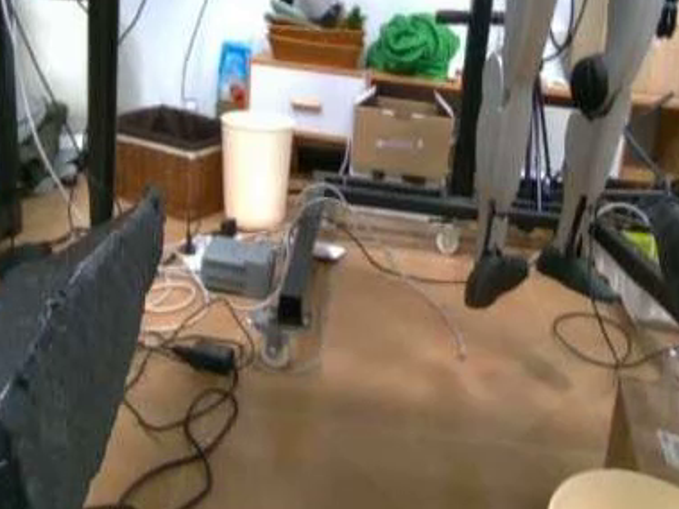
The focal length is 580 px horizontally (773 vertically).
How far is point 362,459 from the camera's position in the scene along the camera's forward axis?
1.10 meters

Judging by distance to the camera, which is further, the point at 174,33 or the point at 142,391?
the point at 174,33

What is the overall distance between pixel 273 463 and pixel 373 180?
116.8cm

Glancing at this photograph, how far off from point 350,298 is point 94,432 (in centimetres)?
154.5

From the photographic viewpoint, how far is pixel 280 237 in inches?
75.93

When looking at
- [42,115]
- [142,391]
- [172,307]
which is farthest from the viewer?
[42,115]

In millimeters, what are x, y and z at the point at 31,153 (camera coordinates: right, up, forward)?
(-1085, 269, 2050)

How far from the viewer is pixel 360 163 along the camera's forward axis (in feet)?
7.18

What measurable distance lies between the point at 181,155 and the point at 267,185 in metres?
0.30

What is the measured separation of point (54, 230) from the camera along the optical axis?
182.9cm

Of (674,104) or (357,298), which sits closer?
(357,298)

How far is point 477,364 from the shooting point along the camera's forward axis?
1.42 meters

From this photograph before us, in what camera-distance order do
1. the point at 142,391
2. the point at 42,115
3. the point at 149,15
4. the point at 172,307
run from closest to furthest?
the point at 142,391
the point at 172,307
the point at 42,115
the point at 149,15

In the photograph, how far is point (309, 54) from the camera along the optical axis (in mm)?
2317

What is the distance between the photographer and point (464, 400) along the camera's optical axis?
1.29 meters

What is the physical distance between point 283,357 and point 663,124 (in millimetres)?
1961

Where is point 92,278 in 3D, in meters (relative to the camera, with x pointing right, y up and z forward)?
(-0.039, -0.003, 0.092)

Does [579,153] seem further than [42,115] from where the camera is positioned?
No

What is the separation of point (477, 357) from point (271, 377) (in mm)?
514

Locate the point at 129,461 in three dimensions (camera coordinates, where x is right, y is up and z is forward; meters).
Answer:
(-0.366, -0.270, 1.039)

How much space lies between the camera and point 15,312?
0.08 m

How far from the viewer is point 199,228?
6.499ft

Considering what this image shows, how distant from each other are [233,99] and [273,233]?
69.9 centimetres
